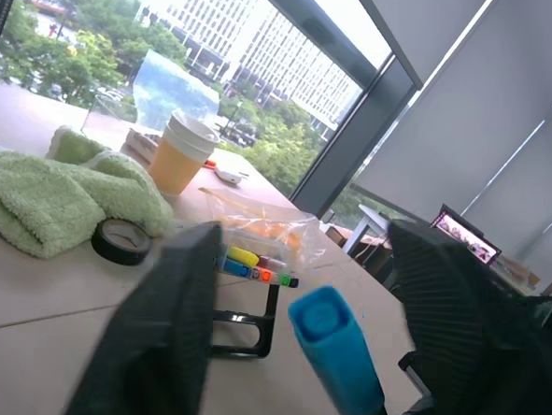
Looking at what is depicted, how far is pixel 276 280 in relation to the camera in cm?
29.7

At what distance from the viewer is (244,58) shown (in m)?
1.155

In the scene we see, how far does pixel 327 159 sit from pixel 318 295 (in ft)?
4.972

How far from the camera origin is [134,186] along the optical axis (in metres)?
0.351

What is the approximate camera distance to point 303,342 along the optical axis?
4.35 inches

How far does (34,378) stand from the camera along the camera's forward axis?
197mm

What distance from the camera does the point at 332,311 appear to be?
0.109 meters

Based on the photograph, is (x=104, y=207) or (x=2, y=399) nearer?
(x=2, y=399)

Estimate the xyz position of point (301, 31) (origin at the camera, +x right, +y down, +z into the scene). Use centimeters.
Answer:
(8.2, -56.9, 119.6)

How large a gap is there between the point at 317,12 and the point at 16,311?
1.170 m

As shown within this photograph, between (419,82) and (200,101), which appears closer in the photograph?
(200,101)

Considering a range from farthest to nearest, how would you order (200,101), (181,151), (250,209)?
1. (200,101)
2. (250,209)
3. (181,151)

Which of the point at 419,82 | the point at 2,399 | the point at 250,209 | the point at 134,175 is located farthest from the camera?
the point at 419,82

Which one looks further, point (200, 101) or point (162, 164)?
point (200, 101)

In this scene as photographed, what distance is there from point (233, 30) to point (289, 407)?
1.064m

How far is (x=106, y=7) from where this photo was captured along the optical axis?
939mm

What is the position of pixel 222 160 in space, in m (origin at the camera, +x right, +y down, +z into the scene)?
(-0.106, -0.094, 0.742)

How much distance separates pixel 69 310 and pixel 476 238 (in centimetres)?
148.5

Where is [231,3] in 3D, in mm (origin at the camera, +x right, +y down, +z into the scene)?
(-128, -583, 1054)

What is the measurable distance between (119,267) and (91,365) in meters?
0.277

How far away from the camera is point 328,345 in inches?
4.23

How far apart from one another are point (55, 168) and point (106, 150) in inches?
3.12

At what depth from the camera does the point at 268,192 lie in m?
0.757
